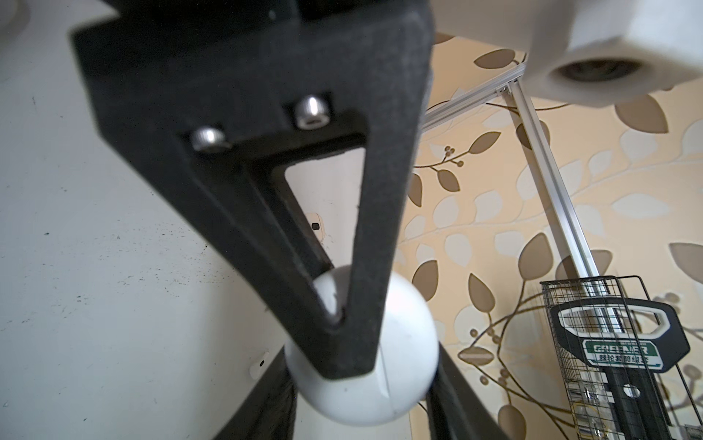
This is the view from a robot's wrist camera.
(1) Is the surface at x=75, y=160 nearer than 600mm to the camera or not?
Solution: yes
(2) Estimate how far from the lens the surface at x=629, y=304 is.
Solution: 338mm
(3) Range to the surface at x=166, y=311?
Solution: 261mm
(4) Depth estimate for the surface at x=537, y=129, please.
Solution: 576mm
